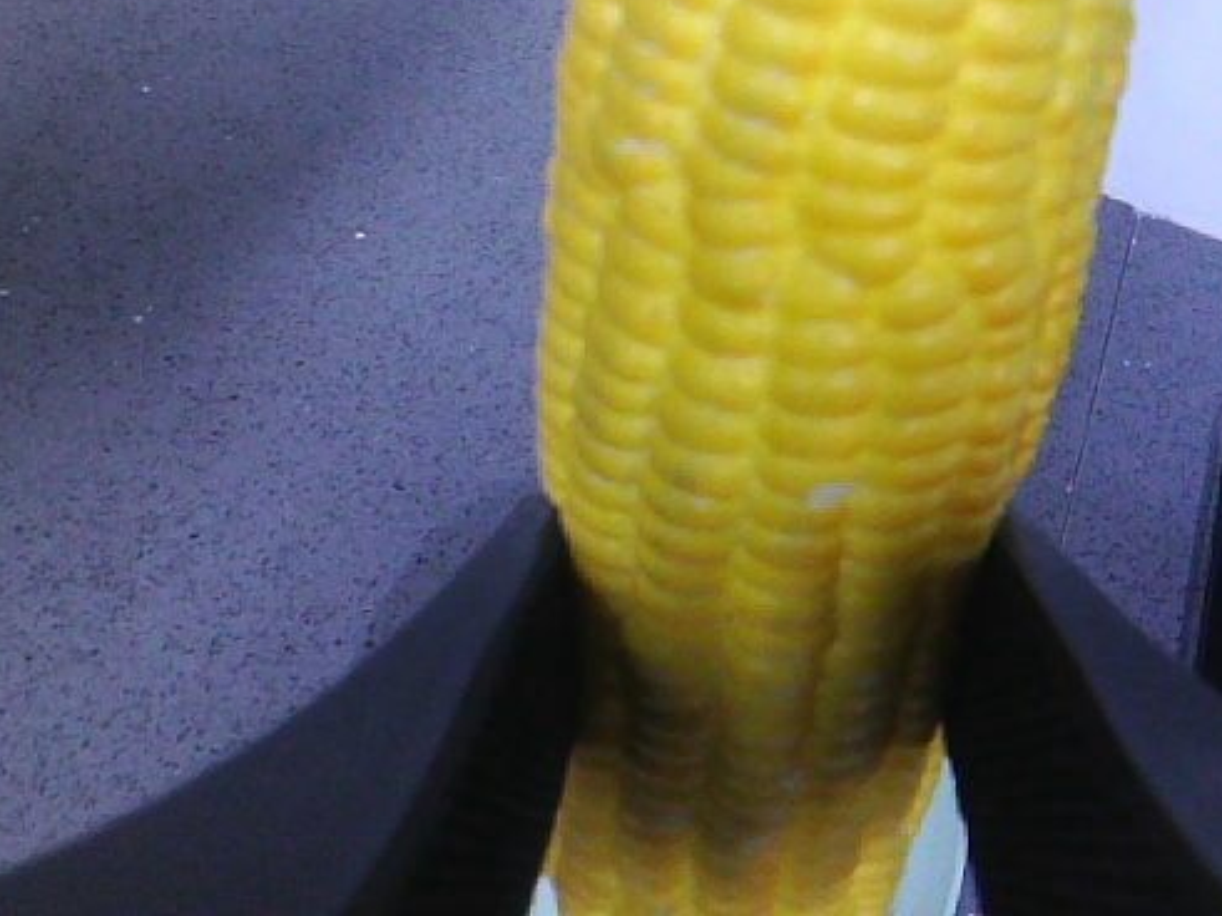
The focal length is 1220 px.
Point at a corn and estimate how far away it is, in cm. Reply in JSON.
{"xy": [854, 8], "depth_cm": 7.7}
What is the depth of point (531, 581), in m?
0.098
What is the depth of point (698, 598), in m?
0.097
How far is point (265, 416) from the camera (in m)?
0.430
